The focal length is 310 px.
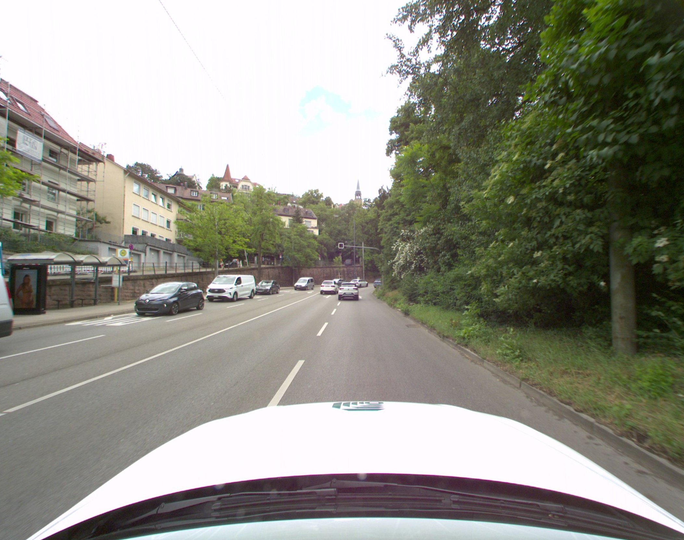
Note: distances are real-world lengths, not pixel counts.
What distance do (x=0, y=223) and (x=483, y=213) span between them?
33774mm

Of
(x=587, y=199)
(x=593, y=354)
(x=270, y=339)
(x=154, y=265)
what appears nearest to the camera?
(x=593, y=354)

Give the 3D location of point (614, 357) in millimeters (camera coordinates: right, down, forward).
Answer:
(3673, 1171, 4046)

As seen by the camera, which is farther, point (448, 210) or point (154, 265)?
point (154, 265)

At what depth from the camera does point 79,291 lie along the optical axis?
59.9 ft

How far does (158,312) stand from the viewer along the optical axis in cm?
1444

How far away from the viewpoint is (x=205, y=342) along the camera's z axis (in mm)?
8453

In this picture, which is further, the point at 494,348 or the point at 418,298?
the point at 418,298

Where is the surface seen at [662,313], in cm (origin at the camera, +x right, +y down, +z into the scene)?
(503, 68, 471)

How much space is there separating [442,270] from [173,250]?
40534 millimetres

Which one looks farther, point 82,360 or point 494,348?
point 82,360

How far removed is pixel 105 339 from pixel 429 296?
12.0m

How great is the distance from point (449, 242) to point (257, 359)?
9.67m

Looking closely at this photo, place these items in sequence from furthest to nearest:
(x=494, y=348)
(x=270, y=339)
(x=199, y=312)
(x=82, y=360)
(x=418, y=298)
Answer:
(x=418, y=298), (x=199, y=312), (x=270, y=339), (x=82, y=360), (x=494, y=348)

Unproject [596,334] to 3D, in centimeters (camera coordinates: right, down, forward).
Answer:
(410, 102, 486)

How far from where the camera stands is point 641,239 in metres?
3.94

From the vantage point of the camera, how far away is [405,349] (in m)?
7.32

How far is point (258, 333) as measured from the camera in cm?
976

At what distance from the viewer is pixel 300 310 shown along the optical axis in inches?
690

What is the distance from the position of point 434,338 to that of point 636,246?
5.13 metres

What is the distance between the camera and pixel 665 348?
13.3 ft

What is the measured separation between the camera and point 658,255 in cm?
373

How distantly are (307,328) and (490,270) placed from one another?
22.7ft
